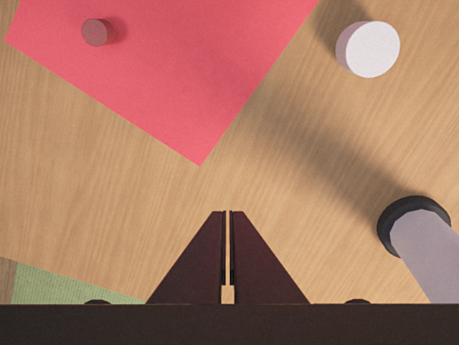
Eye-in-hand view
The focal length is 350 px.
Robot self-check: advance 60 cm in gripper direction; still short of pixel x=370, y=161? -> No.
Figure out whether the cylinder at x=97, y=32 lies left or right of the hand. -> Left.
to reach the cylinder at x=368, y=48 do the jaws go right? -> Yes.
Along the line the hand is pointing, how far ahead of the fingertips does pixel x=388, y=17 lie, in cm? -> 32.6 cm.
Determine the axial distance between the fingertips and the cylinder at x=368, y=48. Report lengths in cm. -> 28.4 cm.
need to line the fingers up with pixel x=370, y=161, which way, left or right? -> Right.
